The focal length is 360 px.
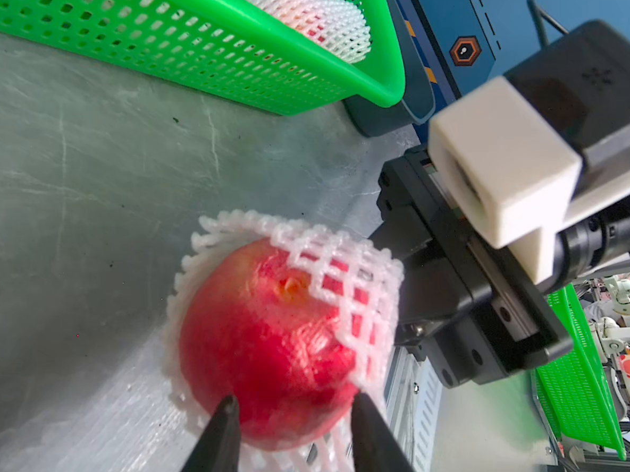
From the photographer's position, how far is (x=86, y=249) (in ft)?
0.54

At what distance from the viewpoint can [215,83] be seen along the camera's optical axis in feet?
0.73

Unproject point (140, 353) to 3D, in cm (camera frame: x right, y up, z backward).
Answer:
(-8.5, -5.3, -17.3)

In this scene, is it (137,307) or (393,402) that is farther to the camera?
(393,402)

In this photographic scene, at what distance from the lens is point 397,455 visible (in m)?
0.08

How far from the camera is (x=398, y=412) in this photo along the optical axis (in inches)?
13.39

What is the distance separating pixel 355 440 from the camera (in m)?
0.09

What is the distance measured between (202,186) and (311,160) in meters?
0.13

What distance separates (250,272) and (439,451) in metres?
0.37

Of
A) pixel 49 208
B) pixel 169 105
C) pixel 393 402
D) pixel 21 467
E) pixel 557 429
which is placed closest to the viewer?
pixel 21 467

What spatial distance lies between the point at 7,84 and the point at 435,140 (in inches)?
7.32

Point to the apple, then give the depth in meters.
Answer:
(263, 340), 0.094 meters

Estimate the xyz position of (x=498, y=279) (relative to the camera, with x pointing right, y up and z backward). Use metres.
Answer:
(0.075, -0.016, -0.153)

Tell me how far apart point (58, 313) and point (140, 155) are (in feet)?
0.29

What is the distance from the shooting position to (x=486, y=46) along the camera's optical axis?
22.25 inches

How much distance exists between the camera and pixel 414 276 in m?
0.15

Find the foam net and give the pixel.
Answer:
(357, 279)

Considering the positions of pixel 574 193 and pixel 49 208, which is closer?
pixel 574 193

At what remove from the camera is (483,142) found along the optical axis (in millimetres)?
89
